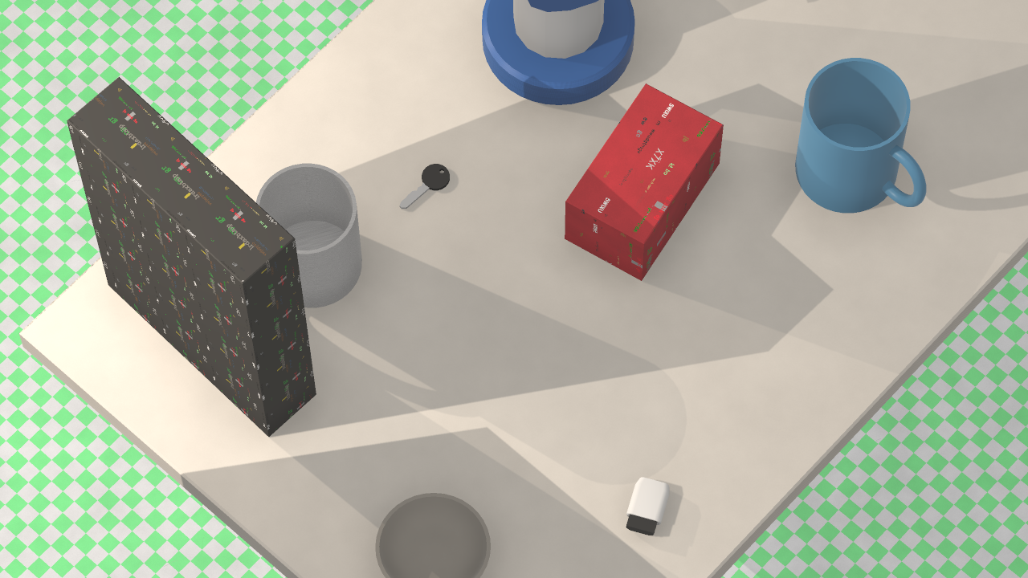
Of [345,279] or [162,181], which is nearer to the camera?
[162,181]

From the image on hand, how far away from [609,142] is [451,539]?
339 mm

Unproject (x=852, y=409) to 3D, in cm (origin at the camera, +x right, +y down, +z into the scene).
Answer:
(26.4, 9.4, 274.2)

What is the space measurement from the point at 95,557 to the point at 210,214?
104.9 centimetres

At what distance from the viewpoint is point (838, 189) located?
277.9cm

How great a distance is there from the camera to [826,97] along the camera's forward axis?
2.794 meters

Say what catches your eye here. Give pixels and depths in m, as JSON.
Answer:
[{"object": "key", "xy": [429, 182], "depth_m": 2.824}]

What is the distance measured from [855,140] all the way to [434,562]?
0.495 metres

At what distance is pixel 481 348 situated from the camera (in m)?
2.766

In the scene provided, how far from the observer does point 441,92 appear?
112.73 inches

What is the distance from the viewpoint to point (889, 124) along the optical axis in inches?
110.54

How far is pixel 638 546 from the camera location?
2694 mm

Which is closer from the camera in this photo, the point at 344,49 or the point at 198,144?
the point at 344,49

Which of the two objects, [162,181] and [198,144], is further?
[198,144]

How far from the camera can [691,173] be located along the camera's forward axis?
9.049 ft

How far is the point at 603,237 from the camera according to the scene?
108.68 inches

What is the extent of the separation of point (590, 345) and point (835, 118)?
0.913 ft

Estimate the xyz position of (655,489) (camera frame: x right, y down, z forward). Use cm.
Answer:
(10.9, 15.4, 270.2)
